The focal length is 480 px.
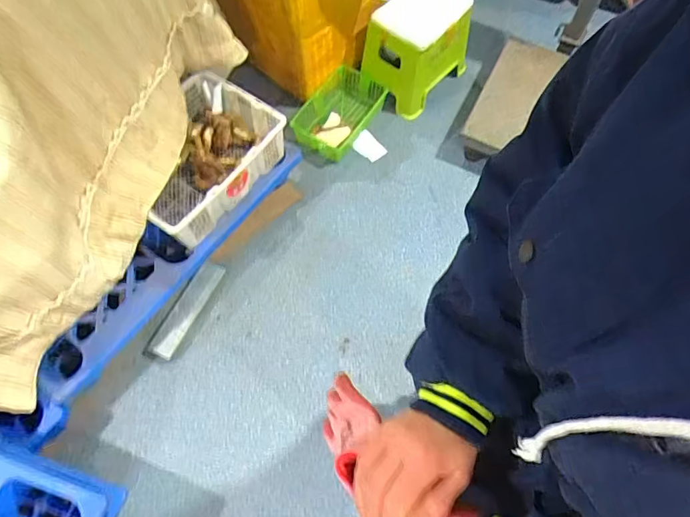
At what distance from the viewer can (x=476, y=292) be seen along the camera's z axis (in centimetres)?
41.2

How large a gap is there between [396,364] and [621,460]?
3.875 ft

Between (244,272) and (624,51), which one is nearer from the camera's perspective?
(624,51)

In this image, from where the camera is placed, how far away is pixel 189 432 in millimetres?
1306

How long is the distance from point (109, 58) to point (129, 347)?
29.30 inches

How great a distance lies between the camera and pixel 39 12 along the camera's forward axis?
3.306 ft

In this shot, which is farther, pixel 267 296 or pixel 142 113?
pixel 267 296

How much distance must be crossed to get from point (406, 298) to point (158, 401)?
75.6 cm

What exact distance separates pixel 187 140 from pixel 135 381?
0.722 meters

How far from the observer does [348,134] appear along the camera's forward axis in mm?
1623

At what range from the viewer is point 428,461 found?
38.3 centimetres

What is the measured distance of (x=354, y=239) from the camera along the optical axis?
1.511 m

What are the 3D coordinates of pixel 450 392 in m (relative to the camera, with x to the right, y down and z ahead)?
(0.093, 0.118, 0.414)

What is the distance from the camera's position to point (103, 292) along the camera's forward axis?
1262 mm

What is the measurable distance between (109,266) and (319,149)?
72.2 centimetres

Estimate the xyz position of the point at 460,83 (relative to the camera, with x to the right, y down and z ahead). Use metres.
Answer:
(0.414, -0.626, 1.689)

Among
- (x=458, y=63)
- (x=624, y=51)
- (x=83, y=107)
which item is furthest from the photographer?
(x=458, y=63)

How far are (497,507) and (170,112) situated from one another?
130.0 cm

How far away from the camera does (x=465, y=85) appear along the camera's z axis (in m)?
1.706

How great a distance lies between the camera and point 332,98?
167.1 centimetres

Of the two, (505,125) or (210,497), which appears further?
(505,125)

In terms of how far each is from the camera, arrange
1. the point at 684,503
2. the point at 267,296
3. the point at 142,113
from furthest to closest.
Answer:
the point at 267,296 > the point at 142,113 > the point at 684,503

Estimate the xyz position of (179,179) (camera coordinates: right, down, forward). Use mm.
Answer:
(-499, -240, 1462)
